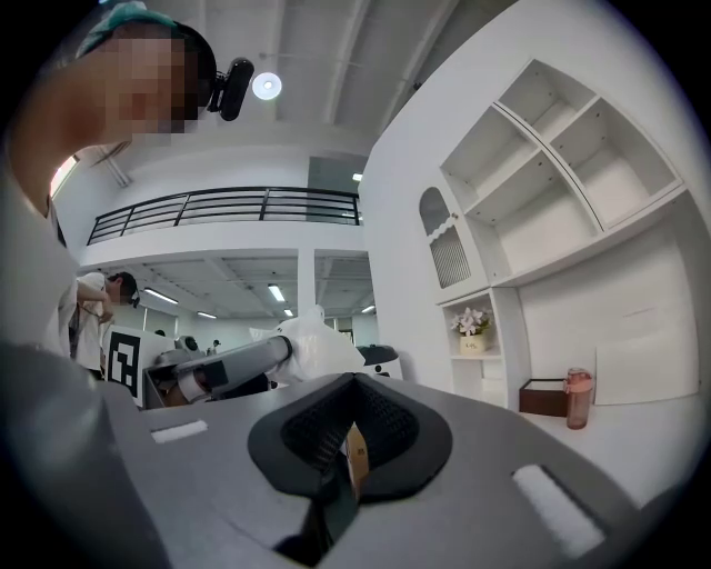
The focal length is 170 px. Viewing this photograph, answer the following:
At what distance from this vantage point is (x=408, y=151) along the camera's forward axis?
133.2 cm

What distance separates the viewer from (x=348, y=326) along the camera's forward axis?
5.449 m

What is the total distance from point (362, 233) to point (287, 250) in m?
1.137

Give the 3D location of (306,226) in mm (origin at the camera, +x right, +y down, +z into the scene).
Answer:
(-715, -853, 2265)

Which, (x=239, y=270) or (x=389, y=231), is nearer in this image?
(x=389, y=231)

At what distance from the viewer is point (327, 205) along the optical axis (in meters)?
2.795

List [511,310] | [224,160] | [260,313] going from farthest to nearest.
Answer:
[260,313]
[224,160]
[511,310]

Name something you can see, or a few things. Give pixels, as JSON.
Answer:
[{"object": "pack", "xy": [314, 346]}]

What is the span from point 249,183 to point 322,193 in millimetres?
1471

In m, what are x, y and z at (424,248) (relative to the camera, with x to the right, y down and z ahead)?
(0.372, -0.204, 0.861)

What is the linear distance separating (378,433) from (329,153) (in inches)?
170.37

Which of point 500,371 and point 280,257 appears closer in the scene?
point 500,371

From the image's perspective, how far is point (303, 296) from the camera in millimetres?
1973

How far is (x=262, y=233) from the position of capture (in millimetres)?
2071

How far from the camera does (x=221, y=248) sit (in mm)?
1871

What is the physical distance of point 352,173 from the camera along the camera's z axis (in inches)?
137.89

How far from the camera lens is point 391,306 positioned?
1.725 meters

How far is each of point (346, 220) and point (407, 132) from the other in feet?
5.574
